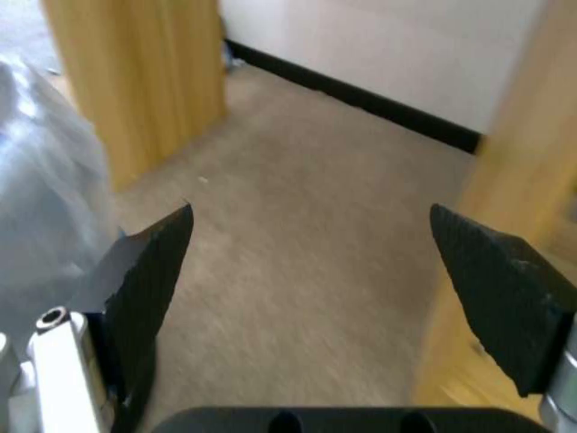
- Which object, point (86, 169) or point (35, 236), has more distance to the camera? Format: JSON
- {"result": "point (86, 169)"}
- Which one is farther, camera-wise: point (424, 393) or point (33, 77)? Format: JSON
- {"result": "point (424, 393)"}
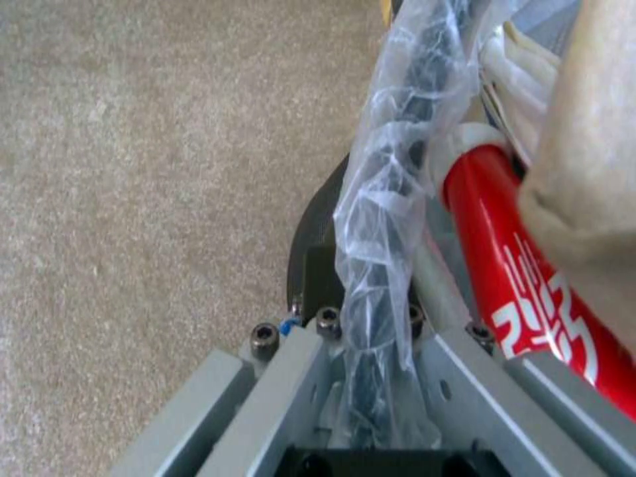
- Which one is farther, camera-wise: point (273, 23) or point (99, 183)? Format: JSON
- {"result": "point (273, 23)"}
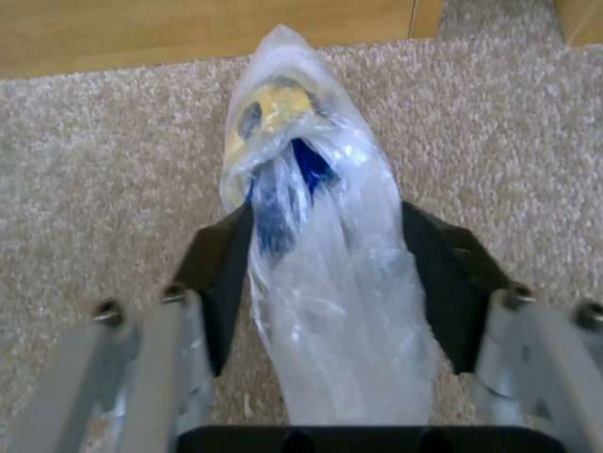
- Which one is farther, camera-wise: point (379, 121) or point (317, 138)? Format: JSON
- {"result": "point (379, 121)"}
